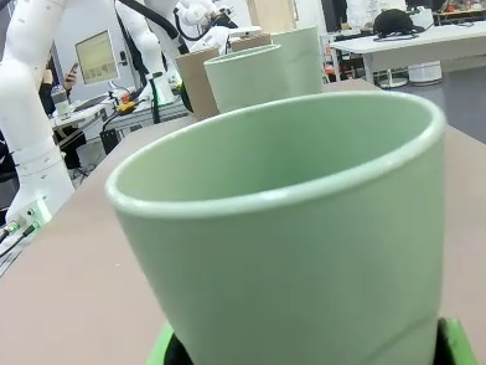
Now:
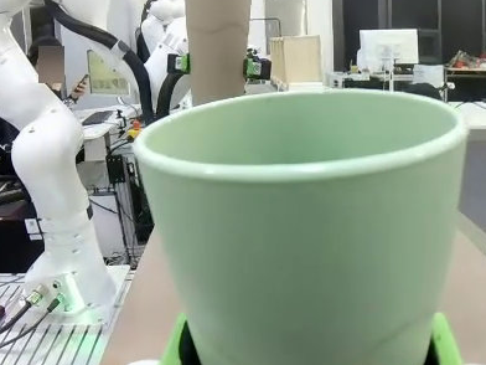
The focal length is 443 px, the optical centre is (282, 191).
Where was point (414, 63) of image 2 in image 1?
[402, 11]
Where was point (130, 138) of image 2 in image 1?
[121, 113]
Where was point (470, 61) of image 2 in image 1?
[461, 4]
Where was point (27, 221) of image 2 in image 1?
hidden
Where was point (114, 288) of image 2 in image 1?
hidden
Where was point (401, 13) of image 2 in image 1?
out of view
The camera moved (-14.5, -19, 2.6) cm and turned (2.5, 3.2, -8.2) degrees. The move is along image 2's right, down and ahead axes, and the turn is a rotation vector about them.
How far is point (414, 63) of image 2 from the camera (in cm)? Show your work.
In image 1: (402, 11)
Lens distortion: too large to triangulate
Depth by eye ≈ 515.5 cm
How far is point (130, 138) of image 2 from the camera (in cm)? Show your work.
In image 1: (121, 113)
Lens distortion: too large to triangulate
Depth by eye ≈ 232.6 cm
